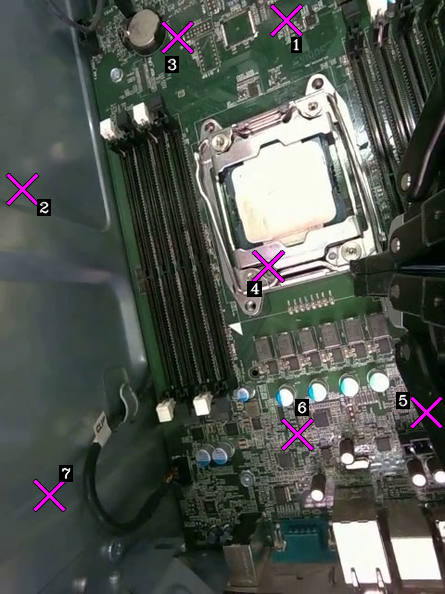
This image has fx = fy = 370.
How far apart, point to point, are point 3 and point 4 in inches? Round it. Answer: 5
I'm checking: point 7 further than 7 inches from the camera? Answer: no
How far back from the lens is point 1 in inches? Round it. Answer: 7
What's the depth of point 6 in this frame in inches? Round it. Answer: 7
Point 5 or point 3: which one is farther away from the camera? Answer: point 3
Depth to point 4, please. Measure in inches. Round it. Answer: 7
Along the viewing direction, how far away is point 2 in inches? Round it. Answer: 6
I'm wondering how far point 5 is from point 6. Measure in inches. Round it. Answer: 3
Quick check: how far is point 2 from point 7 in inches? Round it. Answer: 5
